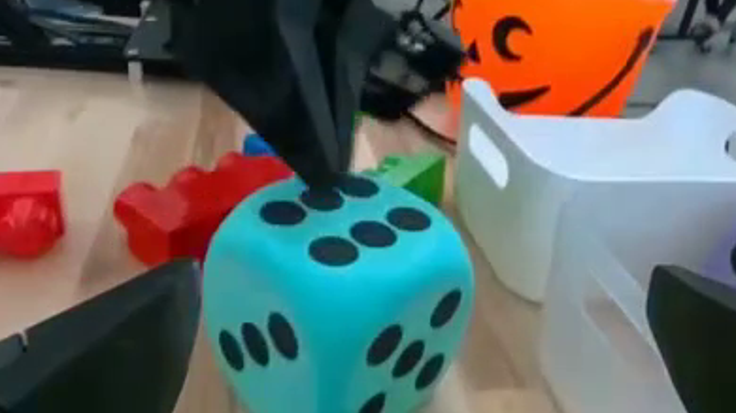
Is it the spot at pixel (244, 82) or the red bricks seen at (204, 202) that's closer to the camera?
spot at pixel (244, 82)
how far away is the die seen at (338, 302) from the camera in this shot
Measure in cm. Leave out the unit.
18.3
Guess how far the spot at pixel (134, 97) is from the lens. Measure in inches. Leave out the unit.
19.7
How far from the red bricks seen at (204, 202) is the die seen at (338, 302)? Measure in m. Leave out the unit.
0.161
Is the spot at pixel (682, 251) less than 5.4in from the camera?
no
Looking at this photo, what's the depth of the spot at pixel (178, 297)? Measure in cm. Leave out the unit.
9.8
